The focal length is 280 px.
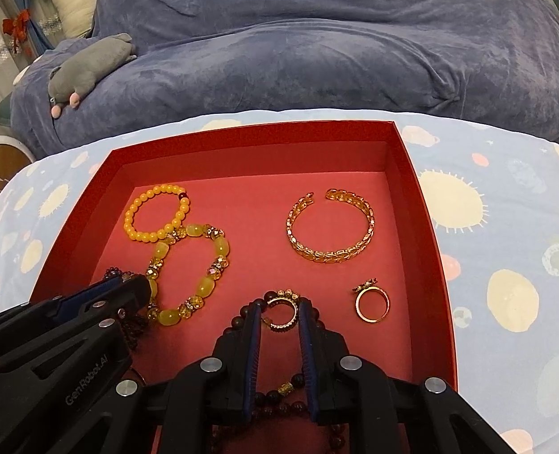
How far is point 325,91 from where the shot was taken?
62.8 centimetres

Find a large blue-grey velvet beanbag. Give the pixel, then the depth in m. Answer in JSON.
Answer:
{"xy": [322, 33], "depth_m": 0.637}

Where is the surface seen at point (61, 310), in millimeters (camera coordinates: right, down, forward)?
(-115, 41, 107)

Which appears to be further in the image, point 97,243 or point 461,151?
point 461,151

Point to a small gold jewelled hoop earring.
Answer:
(283, 312)

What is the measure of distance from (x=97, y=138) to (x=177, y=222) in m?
0.851

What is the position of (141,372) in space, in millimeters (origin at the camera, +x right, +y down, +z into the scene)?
(-86, 88, 138)

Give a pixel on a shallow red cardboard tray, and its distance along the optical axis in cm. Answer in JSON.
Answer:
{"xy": [421, 212], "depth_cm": 12.8}

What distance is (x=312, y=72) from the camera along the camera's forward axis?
1.979ft

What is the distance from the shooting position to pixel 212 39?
32.49 inches

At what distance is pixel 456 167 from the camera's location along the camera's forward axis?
0.682ft

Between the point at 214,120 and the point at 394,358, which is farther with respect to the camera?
the point at 214,120

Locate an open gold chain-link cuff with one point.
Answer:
(331, 229)

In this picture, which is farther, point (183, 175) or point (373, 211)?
point (183, 175)

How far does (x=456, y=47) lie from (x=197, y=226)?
2.772 feet

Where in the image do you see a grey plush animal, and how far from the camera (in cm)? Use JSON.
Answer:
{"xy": [90, 64], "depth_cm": 73.6}

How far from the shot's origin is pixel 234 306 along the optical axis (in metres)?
0.160

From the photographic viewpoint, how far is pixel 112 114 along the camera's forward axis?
2.367 feet

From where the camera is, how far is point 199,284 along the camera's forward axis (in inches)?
6.52

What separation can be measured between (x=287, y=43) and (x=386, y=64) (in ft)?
0.871

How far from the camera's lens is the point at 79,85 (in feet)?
2.357

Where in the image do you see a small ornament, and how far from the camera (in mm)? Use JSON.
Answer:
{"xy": [371, 305], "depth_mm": 146}

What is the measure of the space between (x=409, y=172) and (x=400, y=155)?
0.019 metres
